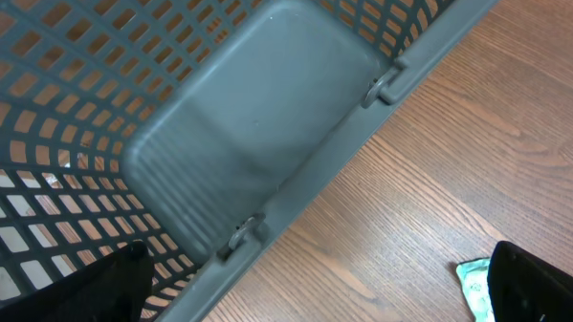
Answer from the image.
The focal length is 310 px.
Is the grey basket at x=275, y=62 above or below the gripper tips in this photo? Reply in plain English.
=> In the photo, the grey basket at x=275, y=62 is above the gripper tips.
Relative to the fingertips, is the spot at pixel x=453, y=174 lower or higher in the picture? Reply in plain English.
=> The spot at pixel x=453, y=174 is higher in the picture.
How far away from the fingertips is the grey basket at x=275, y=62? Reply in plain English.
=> Close to 38.8 centimetres.
